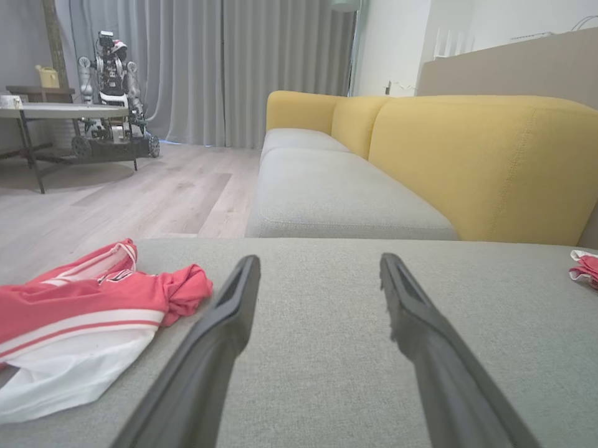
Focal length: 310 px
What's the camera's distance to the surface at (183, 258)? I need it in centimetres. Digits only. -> 47.7
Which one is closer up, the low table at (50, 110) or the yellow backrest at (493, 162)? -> yellow backrest
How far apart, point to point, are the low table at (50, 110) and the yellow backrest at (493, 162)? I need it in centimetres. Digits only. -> 218.9
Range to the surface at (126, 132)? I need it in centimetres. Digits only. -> 276.9
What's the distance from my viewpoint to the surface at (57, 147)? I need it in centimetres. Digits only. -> 292.2
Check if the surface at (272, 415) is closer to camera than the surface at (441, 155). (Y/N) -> Y
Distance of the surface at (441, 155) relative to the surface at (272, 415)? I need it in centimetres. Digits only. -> 97.1
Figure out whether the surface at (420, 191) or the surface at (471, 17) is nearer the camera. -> surface at (420, 191)
